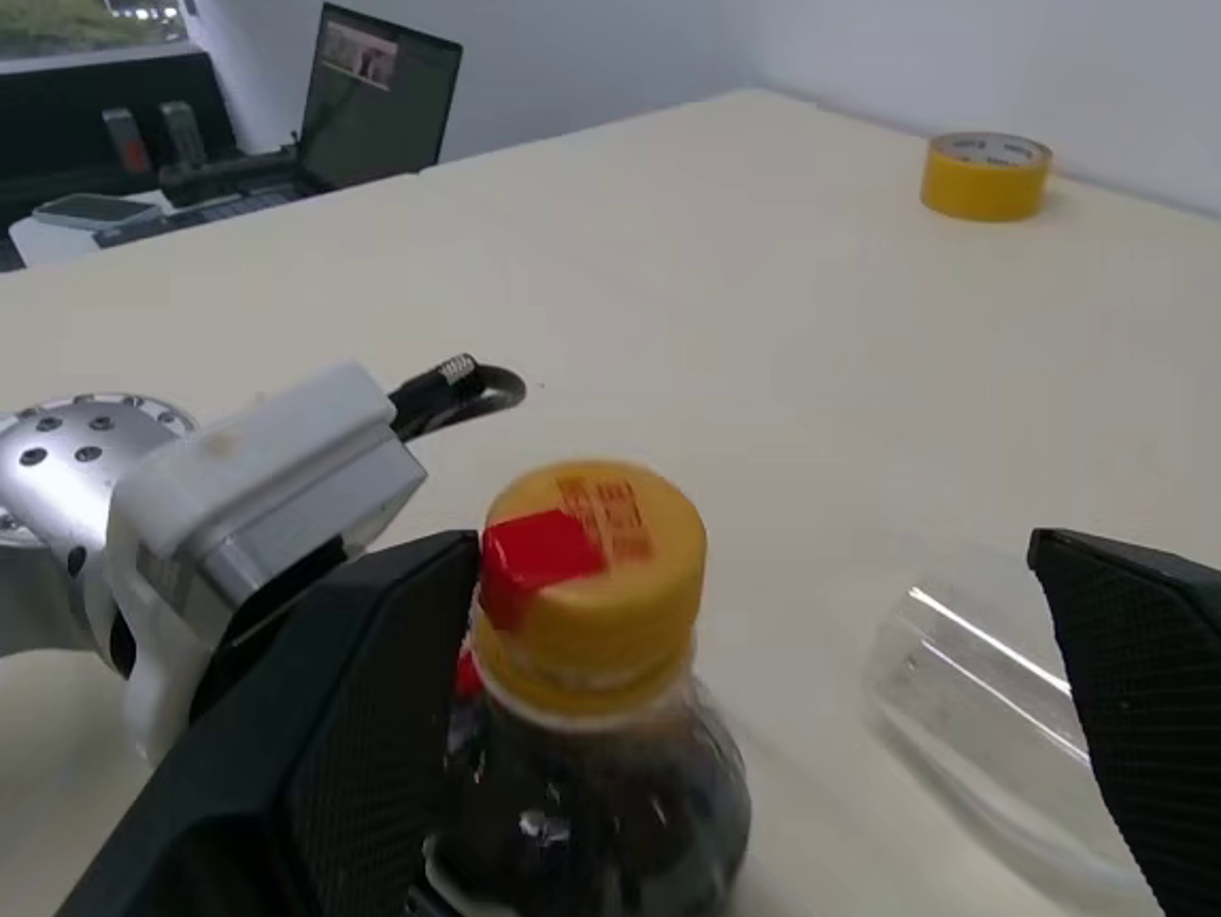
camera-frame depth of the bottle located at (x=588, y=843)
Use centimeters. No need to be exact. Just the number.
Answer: 12
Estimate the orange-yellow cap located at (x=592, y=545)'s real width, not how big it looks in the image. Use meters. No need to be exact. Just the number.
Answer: 0.03
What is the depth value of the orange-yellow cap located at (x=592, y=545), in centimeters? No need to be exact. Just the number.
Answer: 11
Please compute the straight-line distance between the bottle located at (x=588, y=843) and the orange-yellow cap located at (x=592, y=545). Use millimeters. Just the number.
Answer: 46
